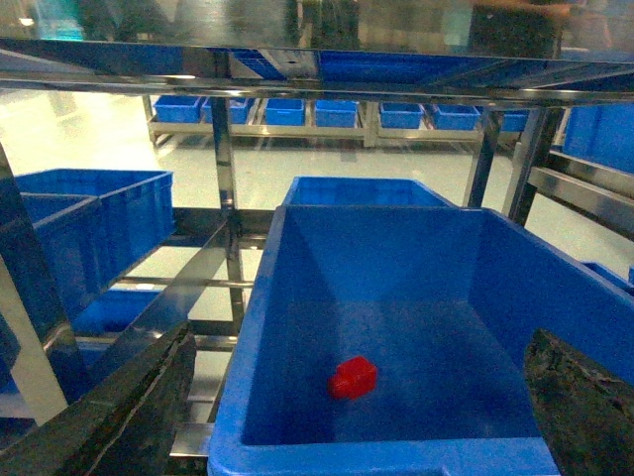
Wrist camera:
Input: Measure the red block near (354,376) for me, longest side. In cm, please.
Output: 6.3
Input: Determine whether the red block near (354,376) is narrower than 6 cm.
Output: yes
